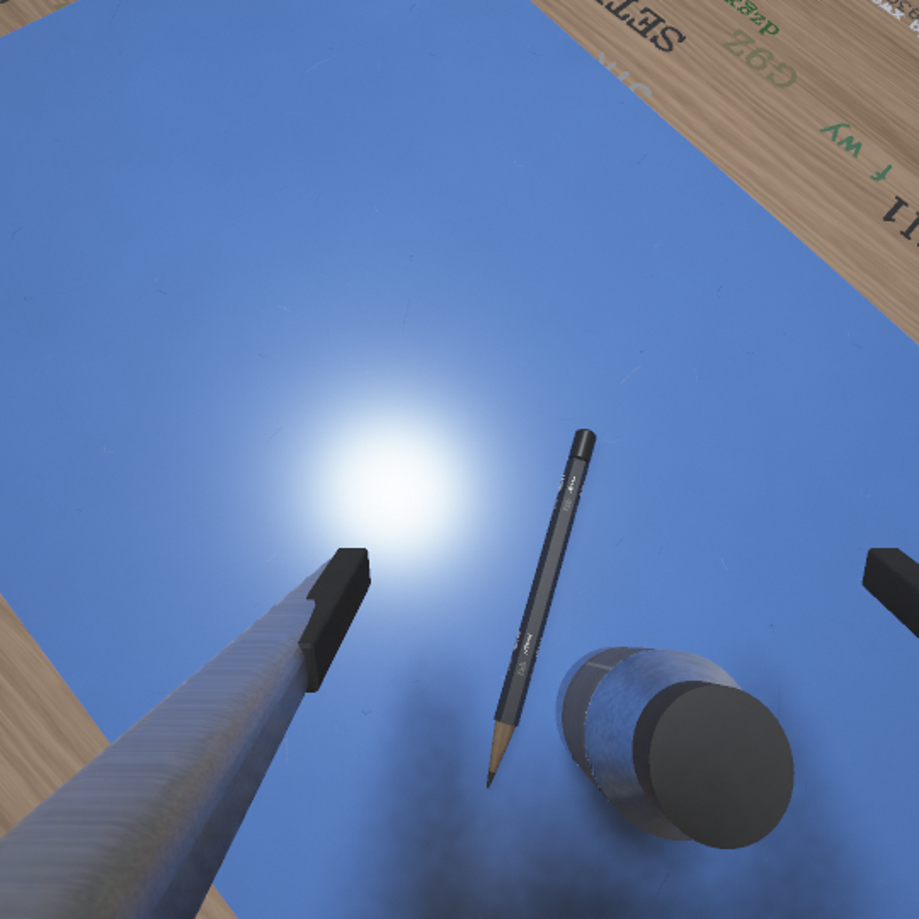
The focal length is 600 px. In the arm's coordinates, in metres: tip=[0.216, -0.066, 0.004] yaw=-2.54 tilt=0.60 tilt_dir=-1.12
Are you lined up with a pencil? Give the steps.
Pencil: pixel (540, 598)
Where the gripper would land, going straight down: (548, 597)
Offset right in the image ≈ -0.003 m
Offset up in the image ≈ -0.001 m
Image right, in the arm's axes = (cos(yaw), sin(yaw)) = (cos(-2.54), sin(-2.54)) = (-0.824, -0.566)
Image up, in the arm's axes = (-sin(yaw), cos(yaw)) = (0.566, -0.824)
Move = offset right × image right + offset up × image up = -0.003 × (-0.824, -0.566) + (-0.001) × (0.566, -0.824) = (0.002, 0.003) m
Goal = tip + move = (0.216, -0.066) + (0.002, 0.003) = (0.218, -0.063) m
Distance to move = √(0.002² + 0.003²) = 0.004 m
Lined up (within 0.02 m)? 0.004 < 0.02, so yes
